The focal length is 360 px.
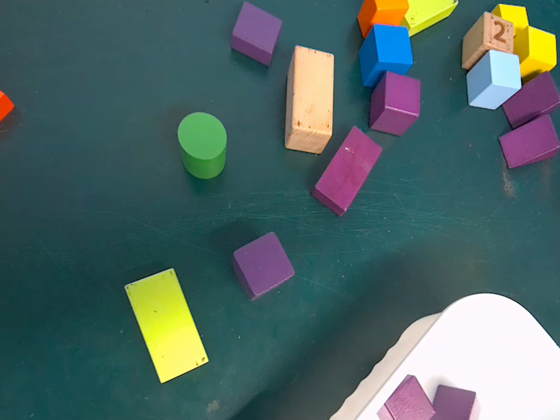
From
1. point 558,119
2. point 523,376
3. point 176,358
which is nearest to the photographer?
point 176,358

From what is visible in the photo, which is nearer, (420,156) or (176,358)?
(176,358)

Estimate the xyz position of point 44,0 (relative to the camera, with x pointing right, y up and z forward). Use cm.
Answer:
(-15.2, 12.5, 27.6)

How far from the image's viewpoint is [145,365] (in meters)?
0.225

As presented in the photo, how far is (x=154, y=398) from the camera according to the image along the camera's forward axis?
220 millimetres

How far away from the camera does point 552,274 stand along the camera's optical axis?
0.973ft

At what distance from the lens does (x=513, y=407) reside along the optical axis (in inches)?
10.00

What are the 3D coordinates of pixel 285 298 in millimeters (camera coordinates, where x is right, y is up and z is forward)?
(5, -60, 250)

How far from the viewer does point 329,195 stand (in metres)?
0.261

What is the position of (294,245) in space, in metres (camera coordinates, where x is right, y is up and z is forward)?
(0.011, -0.026, 0.262)

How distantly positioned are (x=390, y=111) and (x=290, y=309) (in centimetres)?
15.5

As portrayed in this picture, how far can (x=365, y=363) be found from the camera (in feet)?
0.813

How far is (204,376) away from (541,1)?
17.91 inches

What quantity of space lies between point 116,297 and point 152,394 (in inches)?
2.39

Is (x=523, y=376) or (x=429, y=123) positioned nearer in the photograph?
(x=523, y=376)

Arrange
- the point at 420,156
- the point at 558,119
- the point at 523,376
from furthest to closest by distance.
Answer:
the point at 558,119, the point at 420,156, the point at 523,376

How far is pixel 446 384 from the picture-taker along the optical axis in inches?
9.96

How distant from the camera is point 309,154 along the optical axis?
0.928ft

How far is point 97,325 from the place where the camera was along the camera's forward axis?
0.743ft

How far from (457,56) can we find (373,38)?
0.335 ft

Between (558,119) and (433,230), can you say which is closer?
(433,230)

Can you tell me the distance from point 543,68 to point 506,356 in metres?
0.240

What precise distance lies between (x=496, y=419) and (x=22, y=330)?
1.098ft
